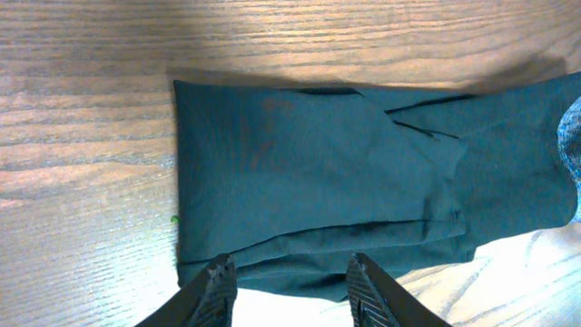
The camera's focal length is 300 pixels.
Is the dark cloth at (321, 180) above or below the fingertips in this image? The dark cloth at (321, 180) appears above the fingertips in the image.
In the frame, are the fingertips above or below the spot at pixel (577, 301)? In the frame, the fingertips are above the spot at pixel (577, 301).
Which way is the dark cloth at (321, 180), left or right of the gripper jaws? Confirmed: right.
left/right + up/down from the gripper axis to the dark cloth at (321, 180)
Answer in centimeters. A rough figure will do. It's 3cm to the right and 5cm down in the gripper's frame.
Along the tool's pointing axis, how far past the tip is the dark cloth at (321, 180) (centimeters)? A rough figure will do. Still 15cm.
